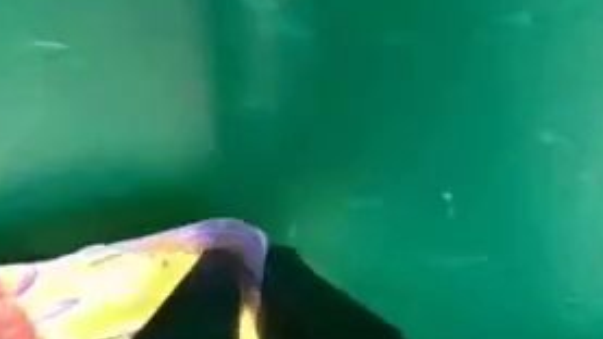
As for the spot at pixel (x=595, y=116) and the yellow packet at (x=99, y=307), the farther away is the yellow packet at (x=99, y=307).
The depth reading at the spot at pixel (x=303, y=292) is 87mm.
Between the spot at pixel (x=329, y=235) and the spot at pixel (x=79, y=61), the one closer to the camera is the spot at pixel (x=79, y=61).
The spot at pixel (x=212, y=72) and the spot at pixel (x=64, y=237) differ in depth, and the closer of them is the spot at pixel (x=212, y=72).
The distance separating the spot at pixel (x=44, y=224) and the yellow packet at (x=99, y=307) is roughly 20mm.
